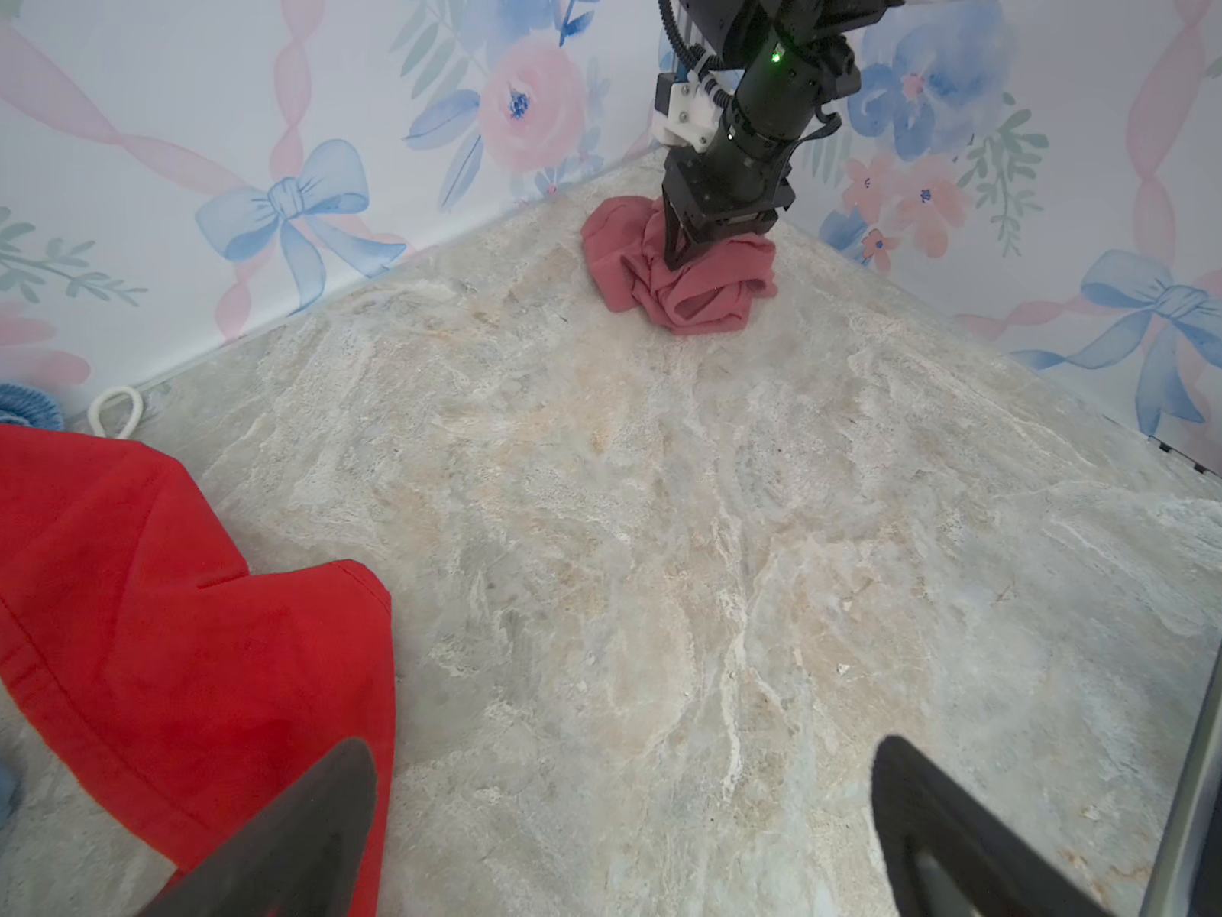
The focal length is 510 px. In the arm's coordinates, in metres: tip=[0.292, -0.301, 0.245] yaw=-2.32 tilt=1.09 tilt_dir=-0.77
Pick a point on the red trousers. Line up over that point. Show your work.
Red trousers: at (140, 636)
Where the gripper would land: (600, 831)
Gap right in the picture ≈ -0.250 m
Gap up in the picture ≈ 0.081 m
Picture right, in the arm's axes = (cos(yaw), sin(yaw)) = (cos(-2.32), sin(-2.32)) = (-0.681, -0.732)
Picture up, in the arm's axes = (-sin(yaw), cos(yaw)) = (0.732, -0.681)
Move = gap right × picture right + gap up × picture up = -0.250 × (-0.681, -0.732) + 0.081 × (0.732, -0.681) = (0.230, 0.128) m
New position = tip + move = (0.292, -0.301) + (0.230, 0.128) = (0.522, -0.173) m
Distance to move = √(0.230² + 0.128²) = 0.263 m
Already lined up (within 0.02 m)? 0.263 ≥ 0.02, so no
